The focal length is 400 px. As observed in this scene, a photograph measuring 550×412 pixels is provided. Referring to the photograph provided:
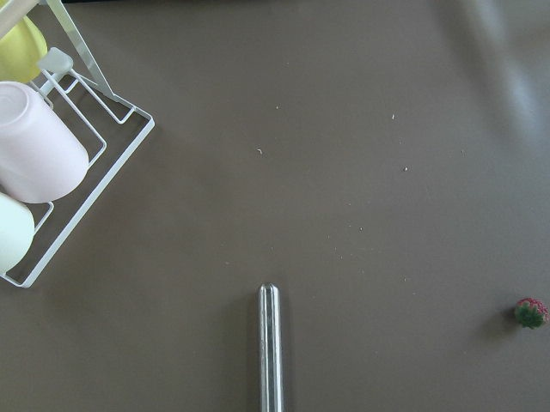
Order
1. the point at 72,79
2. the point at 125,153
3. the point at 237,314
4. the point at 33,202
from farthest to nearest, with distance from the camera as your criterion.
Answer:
the point at 72,79 → the point at 125,153 → the point at 237,314 → the point at 33,202

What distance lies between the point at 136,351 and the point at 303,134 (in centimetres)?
30.4

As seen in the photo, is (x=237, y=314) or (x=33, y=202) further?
(x=237, y=314)

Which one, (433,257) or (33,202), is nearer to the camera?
(33,202)

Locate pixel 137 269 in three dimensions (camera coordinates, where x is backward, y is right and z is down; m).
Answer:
(-0.423, -0.145, 0.065)

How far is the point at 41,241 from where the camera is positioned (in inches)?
16.55

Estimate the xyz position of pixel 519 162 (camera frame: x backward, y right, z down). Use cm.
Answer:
(-50.2, 30.7, -5.7)

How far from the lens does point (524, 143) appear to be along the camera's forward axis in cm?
51.0

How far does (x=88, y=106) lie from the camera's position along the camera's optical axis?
1.544 ft

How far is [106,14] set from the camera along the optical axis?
514 mm

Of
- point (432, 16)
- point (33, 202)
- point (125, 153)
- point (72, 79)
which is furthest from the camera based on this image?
point (432, 16)

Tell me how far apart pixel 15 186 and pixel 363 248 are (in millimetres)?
343

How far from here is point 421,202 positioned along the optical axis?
474mm

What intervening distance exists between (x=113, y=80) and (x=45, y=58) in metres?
0.182

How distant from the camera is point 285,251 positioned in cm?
44.3

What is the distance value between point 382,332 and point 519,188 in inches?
9.93

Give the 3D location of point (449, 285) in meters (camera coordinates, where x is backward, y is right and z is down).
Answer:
(-0.447, 0.194, 0.086)

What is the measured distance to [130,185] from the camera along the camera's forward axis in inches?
17.67

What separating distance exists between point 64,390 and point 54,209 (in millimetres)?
185

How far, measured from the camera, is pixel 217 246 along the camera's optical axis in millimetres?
437

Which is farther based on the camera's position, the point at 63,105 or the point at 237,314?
the point at 63,105

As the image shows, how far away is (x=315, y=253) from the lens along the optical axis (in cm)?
44.4

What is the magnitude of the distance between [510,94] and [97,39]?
54.2 cm
